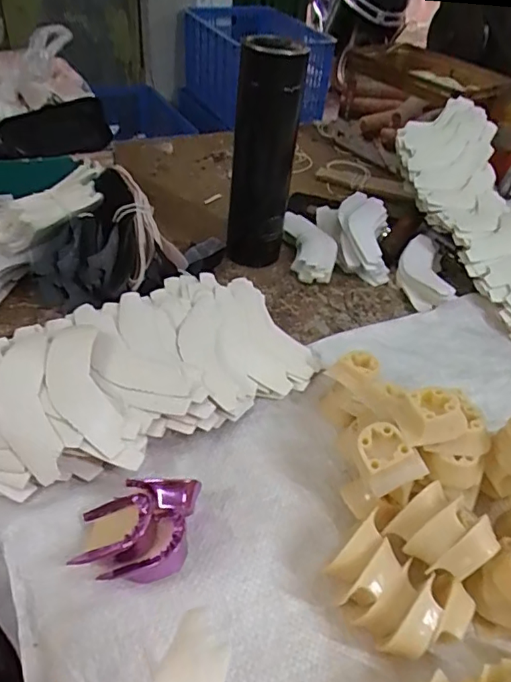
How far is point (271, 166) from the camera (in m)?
0.529
